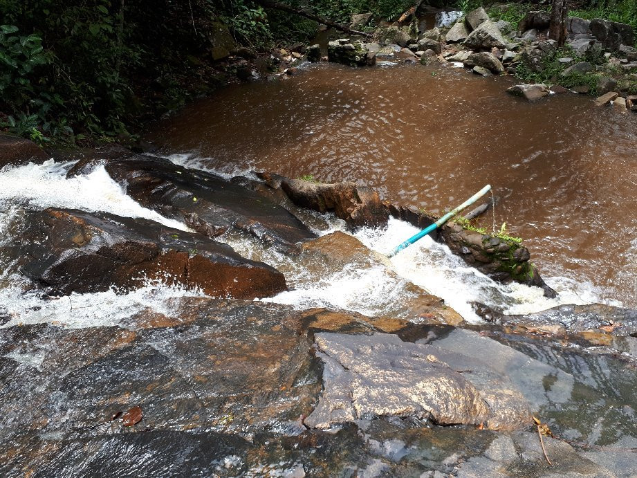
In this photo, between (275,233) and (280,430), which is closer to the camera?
(280,430)

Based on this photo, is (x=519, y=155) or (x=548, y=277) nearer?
(x=548, y=277)

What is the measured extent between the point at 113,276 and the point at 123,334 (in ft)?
2.44

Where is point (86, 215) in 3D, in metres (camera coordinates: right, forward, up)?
(-2.11, 3.87, 0.21)

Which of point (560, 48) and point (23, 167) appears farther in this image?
point (560, 48)

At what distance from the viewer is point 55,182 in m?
5.08

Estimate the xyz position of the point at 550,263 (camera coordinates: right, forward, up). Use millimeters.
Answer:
(2781, 5098, -298)

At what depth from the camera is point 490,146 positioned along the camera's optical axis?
24.5ft

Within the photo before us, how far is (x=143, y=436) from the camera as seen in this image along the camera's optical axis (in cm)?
205

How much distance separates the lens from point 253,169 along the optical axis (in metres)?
7.27

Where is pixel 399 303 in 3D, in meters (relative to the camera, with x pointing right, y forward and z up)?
(0.76, 3.98, -0.60)

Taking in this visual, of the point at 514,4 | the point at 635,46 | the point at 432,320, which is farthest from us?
the point at 514,4

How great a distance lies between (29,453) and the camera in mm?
2018

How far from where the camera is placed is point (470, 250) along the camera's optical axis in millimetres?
4926

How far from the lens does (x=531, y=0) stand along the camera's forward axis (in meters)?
14.6

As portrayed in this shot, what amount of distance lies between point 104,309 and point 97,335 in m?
0.40

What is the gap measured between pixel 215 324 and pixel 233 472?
1328 mm

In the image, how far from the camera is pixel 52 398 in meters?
2.33

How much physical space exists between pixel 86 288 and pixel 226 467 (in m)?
2.14

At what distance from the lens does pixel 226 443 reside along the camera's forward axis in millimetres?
2010

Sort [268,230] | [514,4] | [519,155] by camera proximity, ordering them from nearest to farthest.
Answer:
[268,230], [519,155], [514,4]

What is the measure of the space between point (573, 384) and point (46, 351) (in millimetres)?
3268

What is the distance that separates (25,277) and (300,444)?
2700 mm
